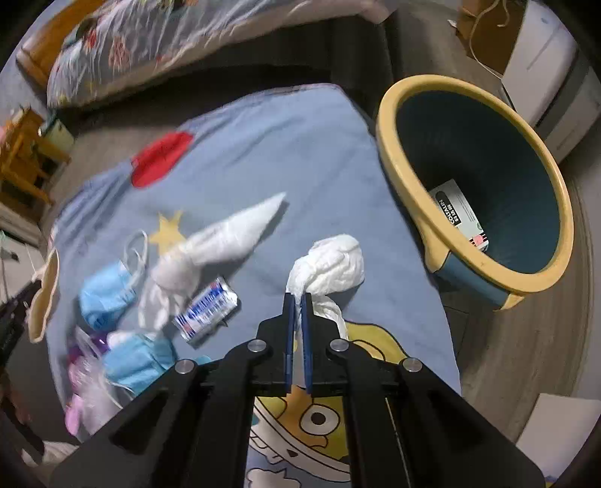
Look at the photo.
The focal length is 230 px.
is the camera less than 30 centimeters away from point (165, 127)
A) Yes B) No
B

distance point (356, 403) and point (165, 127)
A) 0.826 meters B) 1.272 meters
A

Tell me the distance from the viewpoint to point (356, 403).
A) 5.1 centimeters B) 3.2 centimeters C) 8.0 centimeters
A

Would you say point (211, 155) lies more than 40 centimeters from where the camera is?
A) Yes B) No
B

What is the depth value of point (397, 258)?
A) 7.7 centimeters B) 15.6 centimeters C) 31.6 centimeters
B

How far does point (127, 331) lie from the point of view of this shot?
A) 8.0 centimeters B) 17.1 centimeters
B

